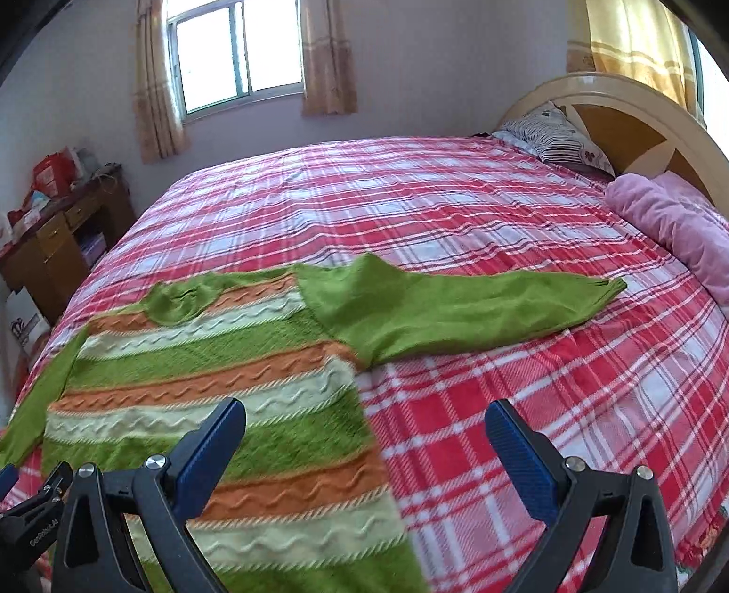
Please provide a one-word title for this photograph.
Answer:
Bedroom
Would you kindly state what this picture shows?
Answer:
A green, orange and cream striped sweater lies spread out on a bed with a red and white plaid cover, with black and blue gripper fingers in the foreground.
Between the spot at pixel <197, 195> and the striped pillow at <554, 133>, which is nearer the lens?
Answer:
The spot at pixel <197, 195> is nearer the lens.
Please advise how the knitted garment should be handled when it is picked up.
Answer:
Grasp a generous fold of the fabric and lift it gently so that the knit does not stretch or snag.
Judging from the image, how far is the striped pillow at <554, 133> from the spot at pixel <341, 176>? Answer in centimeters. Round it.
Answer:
Approximately 104 centimetres.
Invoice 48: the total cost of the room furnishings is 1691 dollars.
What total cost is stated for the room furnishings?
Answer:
1691 dollars
